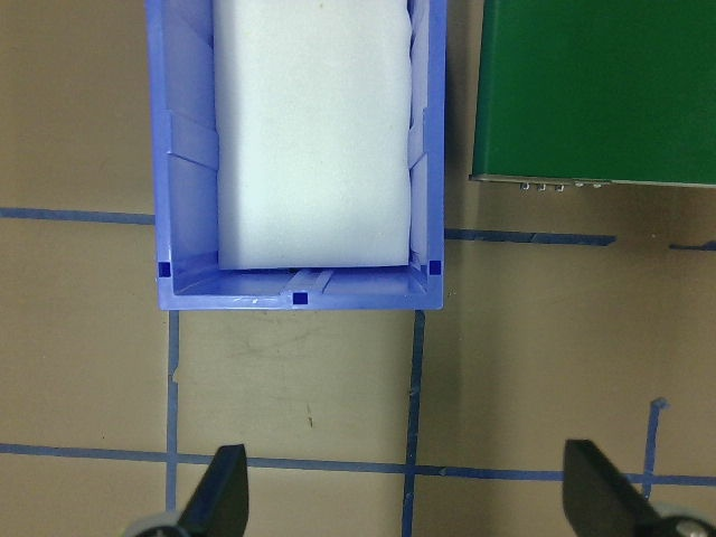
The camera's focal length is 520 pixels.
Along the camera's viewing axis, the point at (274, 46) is 44.8 centimeters out.
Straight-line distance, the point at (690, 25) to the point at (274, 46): 33.9 centimeters.
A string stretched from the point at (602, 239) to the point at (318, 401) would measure 31.4 centimeters.
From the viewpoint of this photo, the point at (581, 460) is 12.9 centimeters away.
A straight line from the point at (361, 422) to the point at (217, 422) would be 14.3 centimeters long.
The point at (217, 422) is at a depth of 51.2 centimeters.
